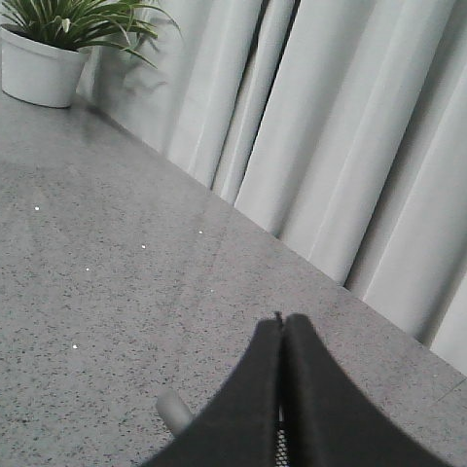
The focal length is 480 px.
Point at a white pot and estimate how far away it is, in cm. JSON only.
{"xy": [39, 63], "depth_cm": 96.8}
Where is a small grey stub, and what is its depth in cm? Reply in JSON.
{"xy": [173, 413], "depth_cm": 20.7}
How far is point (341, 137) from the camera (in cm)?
76.5
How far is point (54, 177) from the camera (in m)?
0.723
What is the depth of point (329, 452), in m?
0.062
